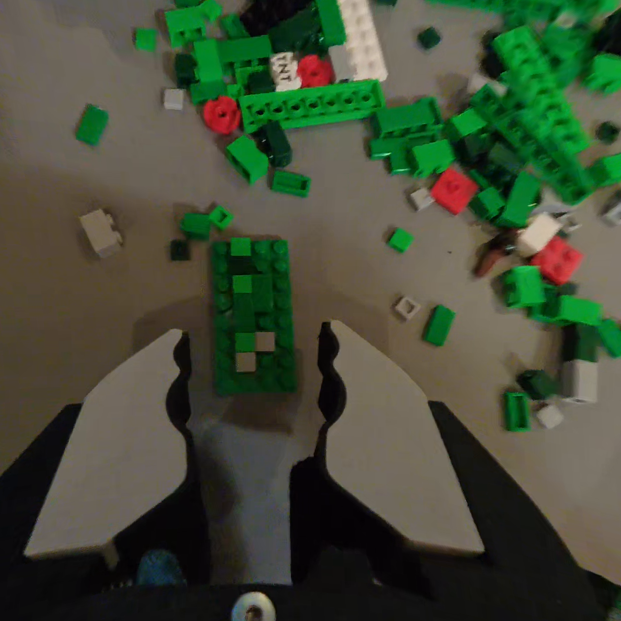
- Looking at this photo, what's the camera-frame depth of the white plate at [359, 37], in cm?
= 20
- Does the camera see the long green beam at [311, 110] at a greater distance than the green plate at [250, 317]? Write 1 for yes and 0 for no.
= 1
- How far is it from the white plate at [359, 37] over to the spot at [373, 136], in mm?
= 47
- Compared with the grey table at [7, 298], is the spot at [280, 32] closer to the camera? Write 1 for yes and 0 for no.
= 0
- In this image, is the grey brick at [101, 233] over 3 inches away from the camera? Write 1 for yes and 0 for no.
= 1
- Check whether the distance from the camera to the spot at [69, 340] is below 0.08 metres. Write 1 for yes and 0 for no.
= 0
